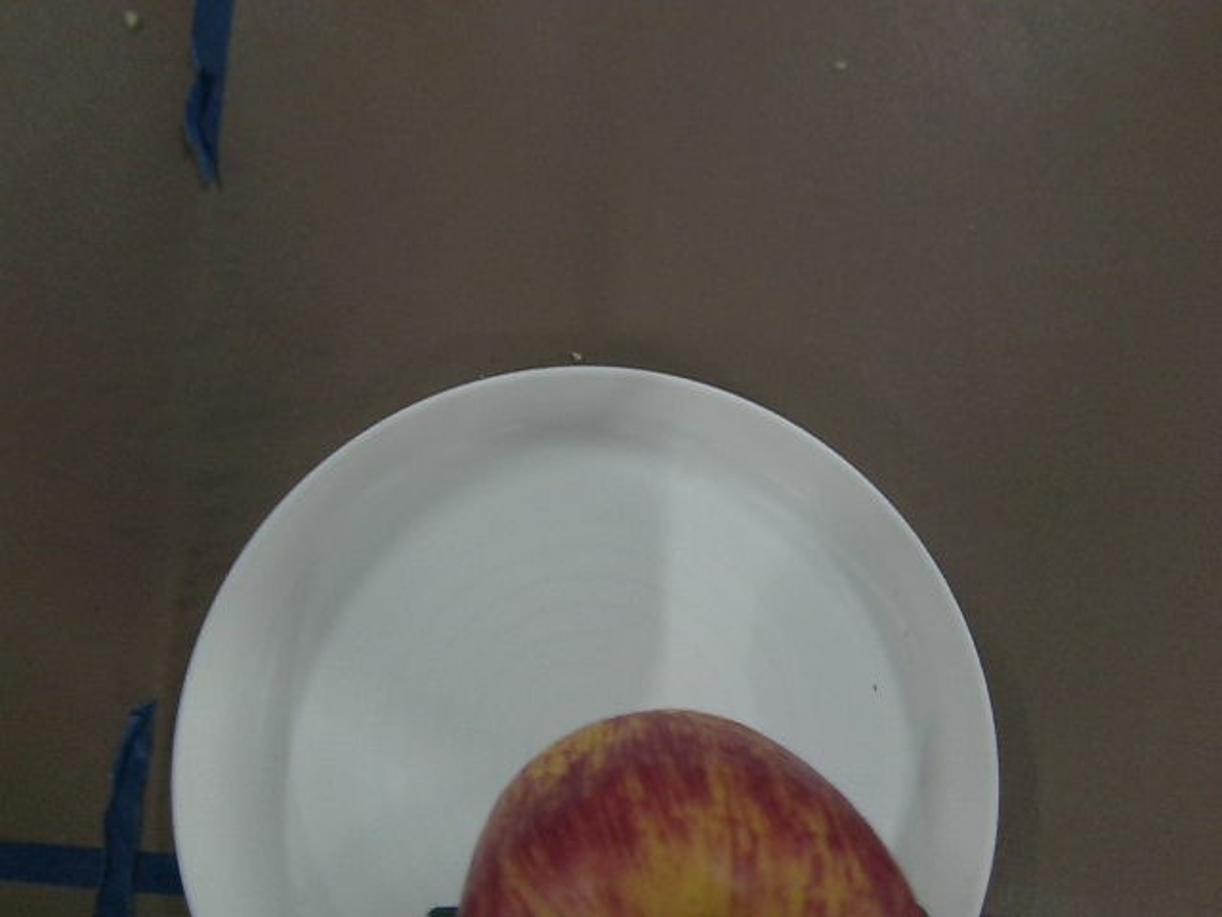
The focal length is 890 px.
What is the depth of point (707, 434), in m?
0.210
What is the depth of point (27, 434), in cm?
22.0
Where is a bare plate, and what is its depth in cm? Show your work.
Pixel: (573, 575)
Opposite edges: (197, 641), (970, 641)
Span in the image = 970 - 197 = 773 px
Real span ≈ 17.5 cm
Distance from the camera = focal length × real span / span in the image = 890 × 17.5 / 773 = 20.1 cm
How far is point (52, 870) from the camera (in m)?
0.213
